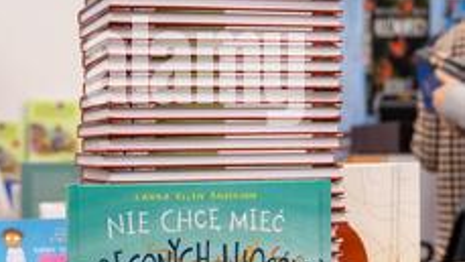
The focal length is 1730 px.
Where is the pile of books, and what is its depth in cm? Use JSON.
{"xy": [208, 61], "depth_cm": 176.4}
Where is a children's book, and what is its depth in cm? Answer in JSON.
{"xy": [204, 234], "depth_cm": 166.4}
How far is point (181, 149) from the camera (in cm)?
173.4
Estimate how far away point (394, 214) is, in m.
1.923
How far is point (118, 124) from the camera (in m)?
1.713
